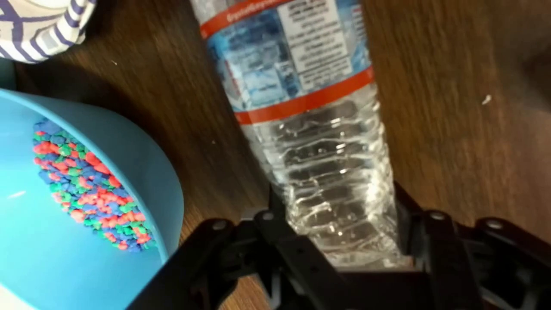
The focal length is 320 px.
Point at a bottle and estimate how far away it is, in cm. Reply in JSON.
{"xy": [297, 92], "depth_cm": 11.2}
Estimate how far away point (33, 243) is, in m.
0.247
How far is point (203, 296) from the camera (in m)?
0.094
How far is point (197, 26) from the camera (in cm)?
17.9
